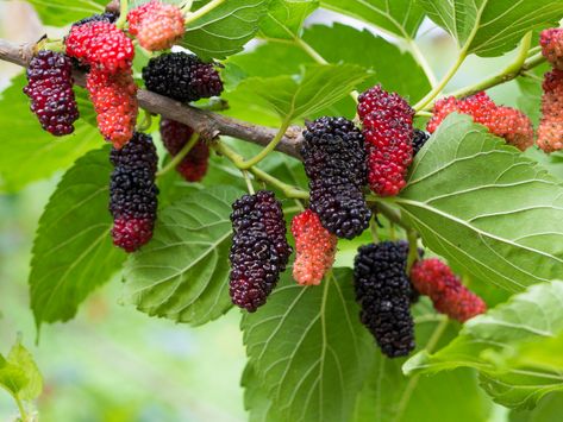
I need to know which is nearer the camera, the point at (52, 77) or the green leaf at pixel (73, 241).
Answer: point at (52, 77)
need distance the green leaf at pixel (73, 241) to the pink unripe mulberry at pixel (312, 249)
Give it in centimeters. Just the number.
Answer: 9.2
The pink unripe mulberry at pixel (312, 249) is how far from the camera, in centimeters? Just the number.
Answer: 27.6
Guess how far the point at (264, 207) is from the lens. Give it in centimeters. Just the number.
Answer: 28.0
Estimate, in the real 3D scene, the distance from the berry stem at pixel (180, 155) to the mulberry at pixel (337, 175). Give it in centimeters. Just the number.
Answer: 7.1
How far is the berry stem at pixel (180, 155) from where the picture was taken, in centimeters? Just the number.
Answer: 33.1
